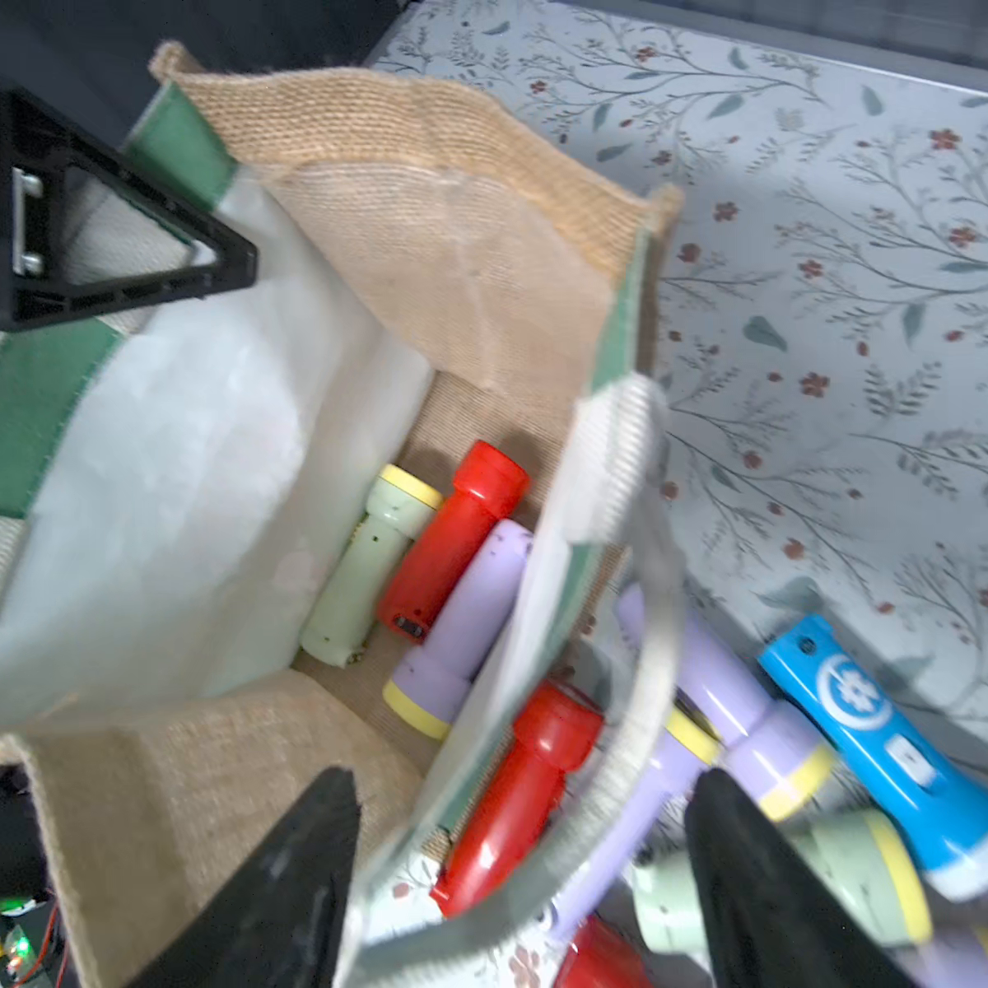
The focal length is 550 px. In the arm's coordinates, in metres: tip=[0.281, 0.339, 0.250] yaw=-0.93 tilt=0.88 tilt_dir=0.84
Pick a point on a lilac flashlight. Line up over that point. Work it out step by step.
Lilac flashlight: at (435, 673)
Spot straight below the gripper: (631, 754)
Gap right in the image ≈ -0.107 m
Gap up in the image ≈ 0.039 m
Image right, in the arm's axes = (cos(yaw), sin(yaw)) = (cos(-0.93), sin(-0.93)) = (0.598, -0.802)
Image up, in the arm's axes = (-sin(yaw), cos(yaw)) = (0.802, 0.598)
Move = gap right * image right + gap up * image up = -0.107 * (0.598, -0.802) + 0.039 * (0.802, 0.598) = (-0.033, 0.109) m
New position = tip + move = (0.281, 0.339) + (-0.033, 0.109) = (0.248, 0.448) m
Distance to move = sqrt((-0.033)^2 + 0.109^2) = 0.114 m
Lined up before the move (within 0.02 m)? 0.114 >= 0.02, so no
